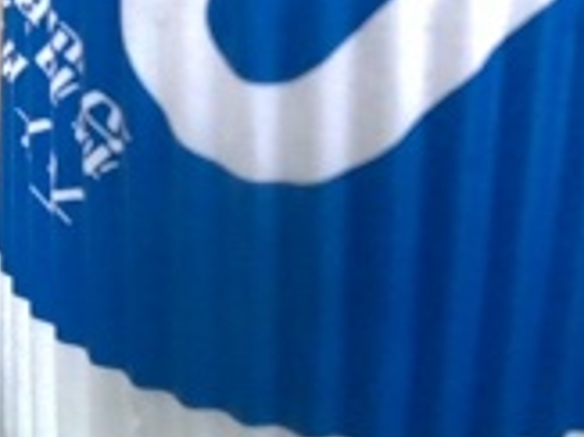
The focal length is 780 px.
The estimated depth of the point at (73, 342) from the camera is 5.6 centimeters.
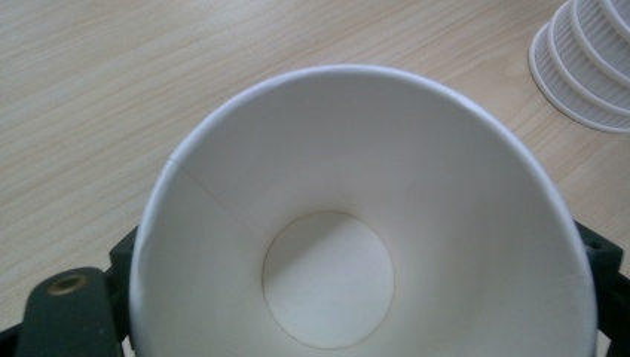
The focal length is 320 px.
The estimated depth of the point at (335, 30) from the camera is 18.8 centimeters.
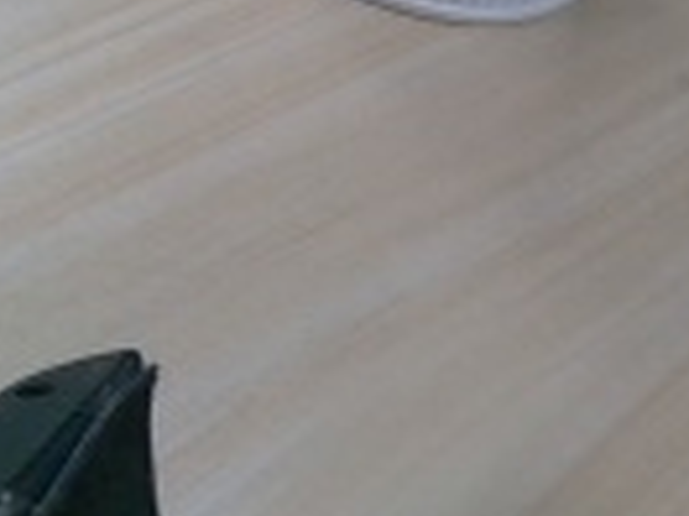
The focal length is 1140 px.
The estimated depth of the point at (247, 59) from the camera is 21.5 centimeters.
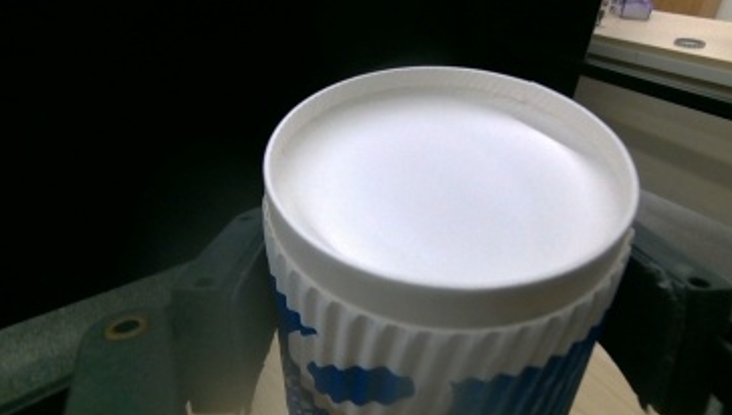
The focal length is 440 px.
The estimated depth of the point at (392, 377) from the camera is 6.3 centimeters.
